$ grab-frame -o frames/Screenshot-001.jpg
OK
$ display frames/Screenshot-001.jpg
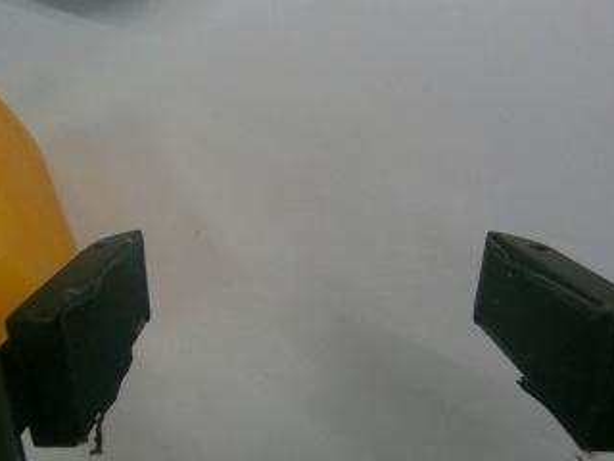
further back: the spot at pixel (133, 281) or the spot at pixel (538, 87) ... the spot at pixel (538, 87)
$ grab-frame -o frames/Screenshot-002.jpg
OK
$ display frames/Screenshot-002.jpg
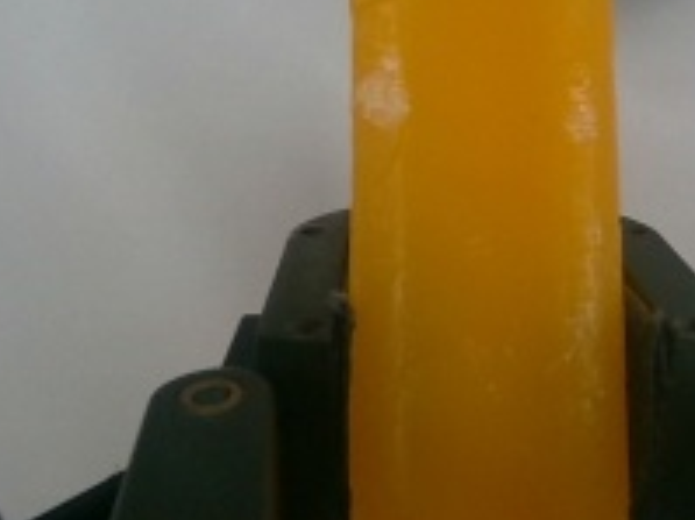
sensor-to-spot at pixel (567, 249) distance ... 7.9 centimetres
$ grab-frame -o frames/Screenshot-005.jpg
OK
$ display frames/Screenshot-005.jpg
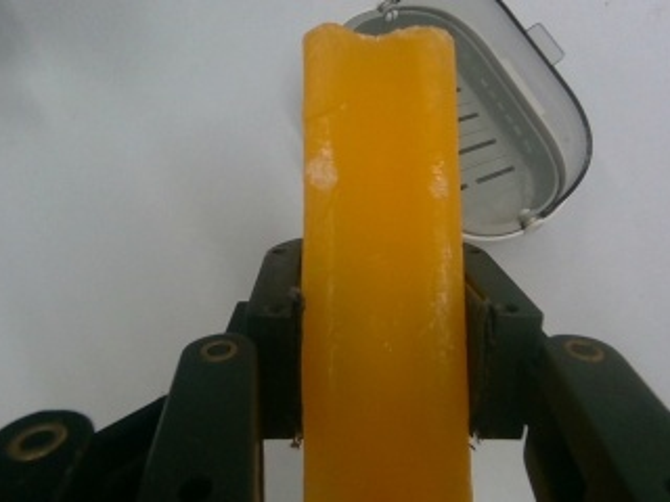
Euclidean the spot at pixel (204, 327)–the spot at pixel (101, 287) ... 5.6 centimetres
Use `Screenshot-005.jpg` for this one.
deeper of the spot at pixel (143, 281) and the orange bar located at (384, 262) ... the spot at pixel (143, 281)
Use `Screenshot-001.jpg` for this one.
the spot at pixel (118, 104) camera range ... 19.7 centimetres
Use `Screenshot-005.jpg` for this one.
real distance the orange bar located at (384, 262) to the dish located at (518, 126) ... 16.2 centimetres
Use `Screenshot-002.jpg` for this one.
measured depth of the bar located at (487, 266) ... 8.0 centimetres
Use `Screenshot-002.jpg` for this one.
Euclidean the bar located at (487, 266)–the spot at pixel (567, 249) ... 0.9 centimetres
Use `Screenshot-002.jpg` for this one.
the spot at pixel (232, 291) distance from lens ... 20.7 centimetres
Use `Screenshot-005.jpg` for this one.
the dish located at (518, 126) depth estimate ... 21.0 centimetres
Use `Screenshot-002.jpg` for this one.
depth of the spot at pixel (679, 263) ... 8.6 centimetres
